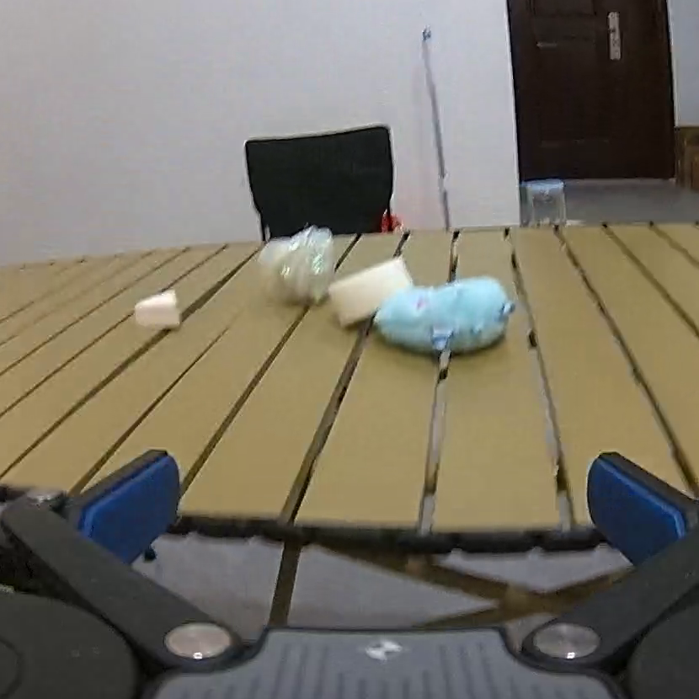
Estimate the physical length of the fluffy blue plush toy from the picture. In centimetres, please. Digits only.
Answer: 9.1
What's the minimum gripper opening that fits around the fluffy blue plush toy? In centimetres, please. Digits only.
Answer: 4.3
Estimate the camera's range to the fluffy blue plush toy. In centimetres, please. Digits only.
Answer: 38.7
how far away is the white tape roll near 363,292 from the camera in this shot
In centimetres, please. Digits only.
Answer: 44.3
